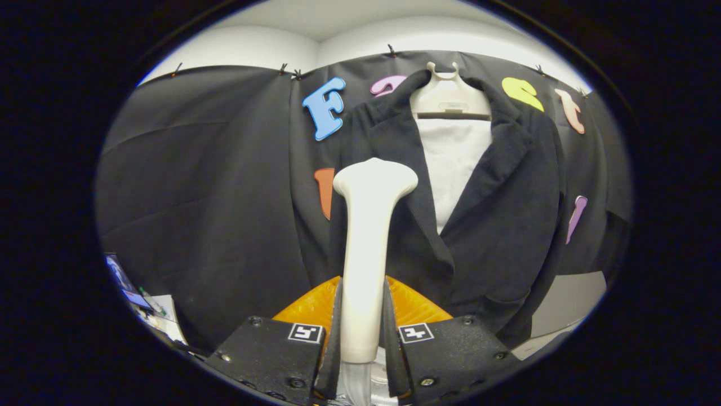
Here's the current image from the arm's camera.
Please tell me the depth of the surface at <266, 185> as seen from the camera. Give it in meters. 0.776 meters.
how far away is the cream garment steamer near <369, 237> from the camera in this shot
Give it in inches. 5.1 inches.
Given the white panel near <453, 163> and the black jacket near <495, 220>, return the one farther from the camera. The white panel.
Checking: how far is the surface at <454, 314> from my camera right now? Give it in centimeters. 22.4 centimeters.
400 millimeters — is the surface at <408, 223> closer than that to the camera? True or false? True.
